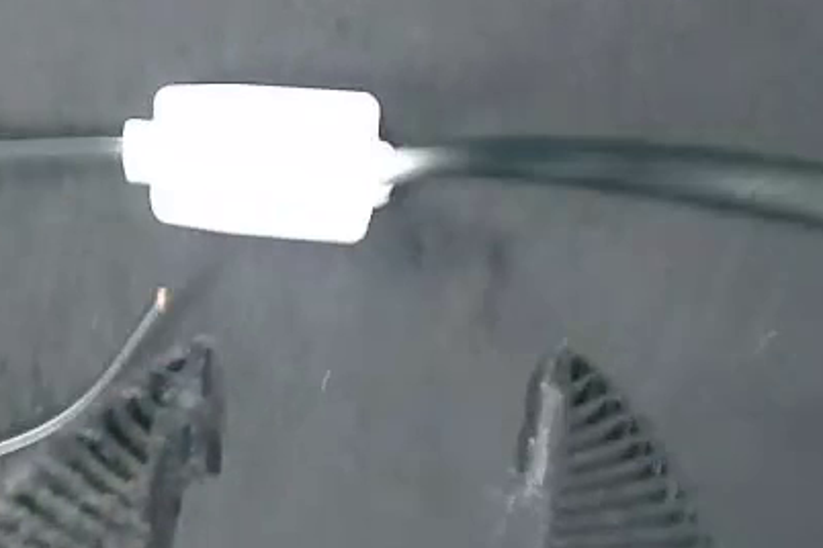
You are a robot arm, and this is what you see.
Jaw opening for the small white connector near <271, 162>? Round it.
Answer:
That'd be about 0.03 m.
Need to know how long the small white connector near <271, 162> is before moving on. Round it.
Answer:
Looks like 0.06 m.
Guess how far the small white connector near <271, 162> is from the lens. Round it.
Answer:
Around 0.20 m.
